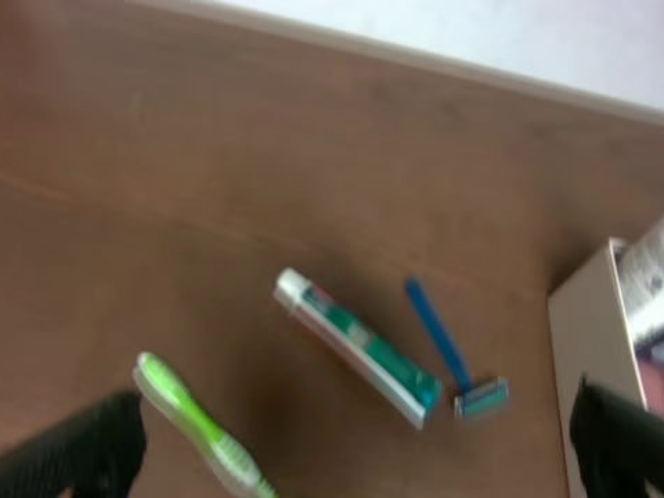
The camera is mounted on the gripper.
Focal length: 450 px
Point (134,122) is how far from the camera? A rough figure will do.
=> 0.46 m.
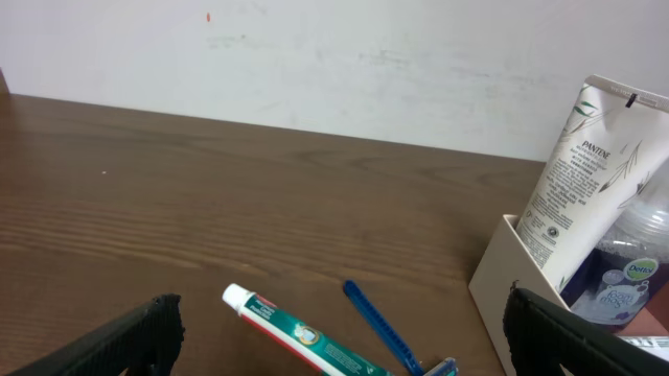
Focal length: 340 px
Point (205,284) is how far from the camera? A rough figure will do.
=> 0.30 m.
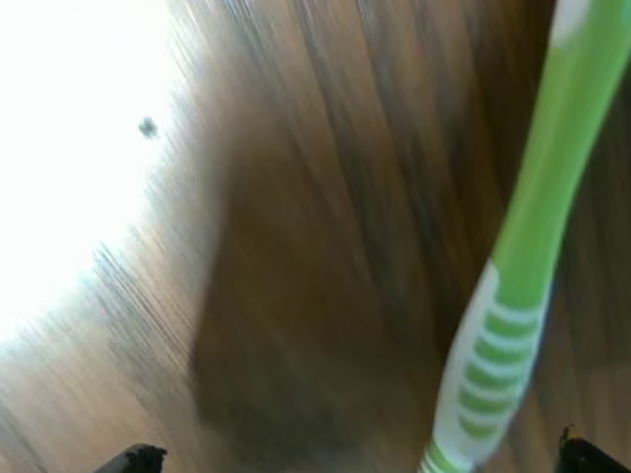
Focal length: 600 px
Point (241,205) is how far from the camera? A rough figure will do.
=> 0.09 m.
